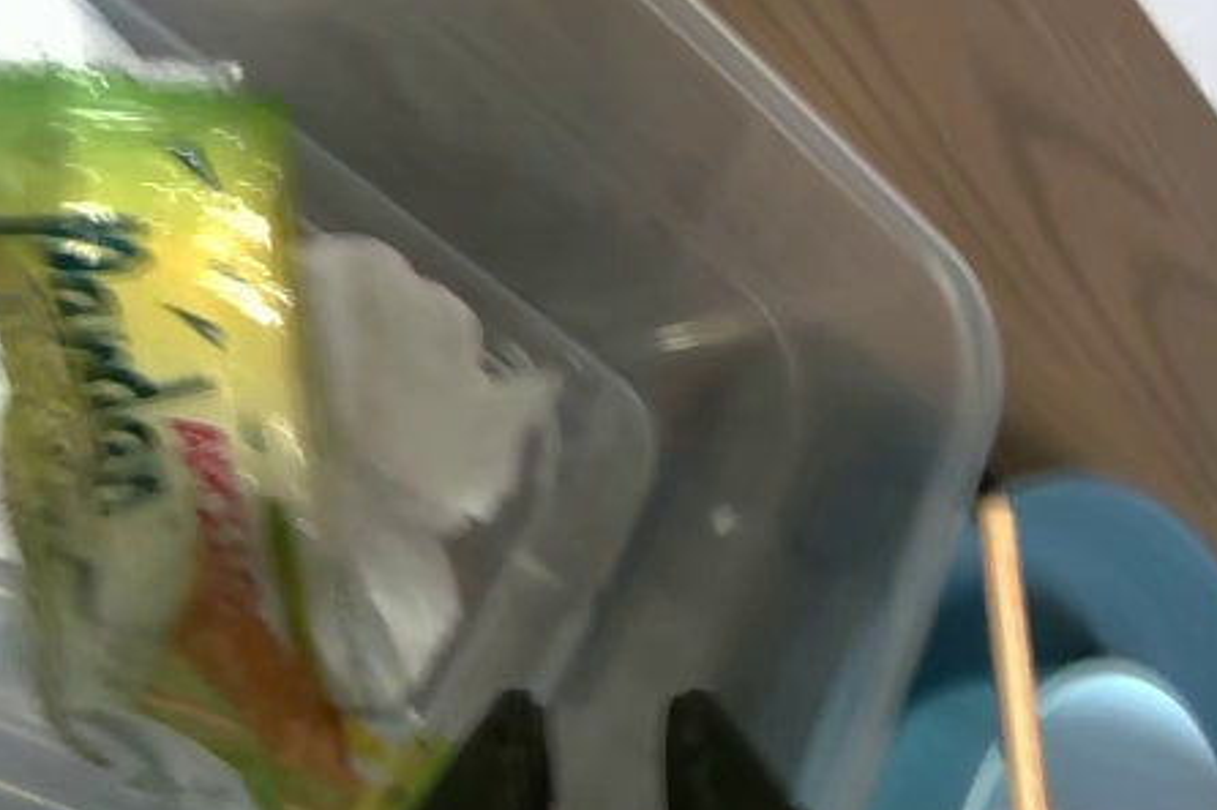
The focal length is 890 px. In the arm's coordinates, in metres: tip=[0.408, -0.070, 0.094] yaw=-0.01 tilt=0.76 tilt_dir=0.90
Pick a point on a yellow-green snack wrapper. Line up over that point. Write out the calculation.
Yellow-green snack wrapper: at (107, 173)
Spot straight below the gripper: (344, 633)
Gap right in the picture ≈ -0.049 m
Gap up in the picture ≈ 0.067 m
Picture right, in the arm's axes = (cos(yaw), sin(yaw)) = (cos(-0.01), sin(-0.01)) = (1.000, -0.010)
Picture up, in the arm's axes = (-sin(yaw), cos(yaw)) = (0.010, 1.000)
Move = gap right × picture right + gap up × picture up = -0.049 × (1.000, -0.010) + 0.067 × (0.010, 1.000) = (-0.048, 0.067) m
New position = tip + move = (0.408, -0.070) + (-0.048, 0.067) = (0.360, -0.003) m
Length of the move = √((-0.048)² + 0.067²) = 0.082 m
Lined up already (within 0.02 m)? 0.082 ≥ 0.02, so no
